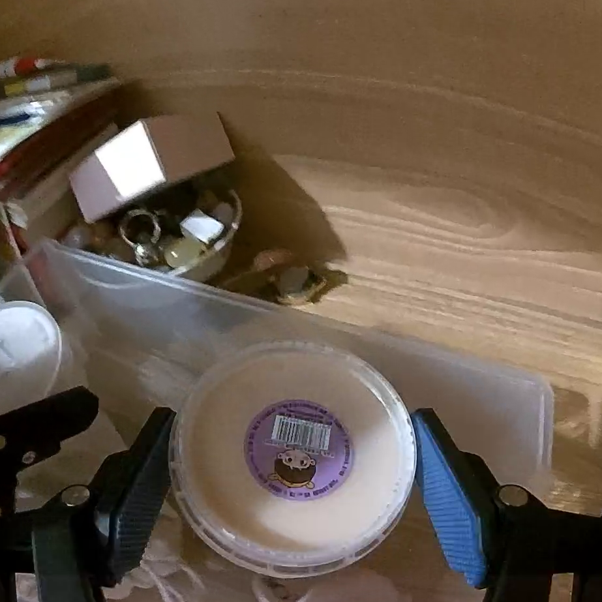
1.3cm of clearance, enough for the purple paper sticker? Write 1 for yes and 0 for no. 0
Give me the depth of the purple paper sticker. Roughly 10.6cm.
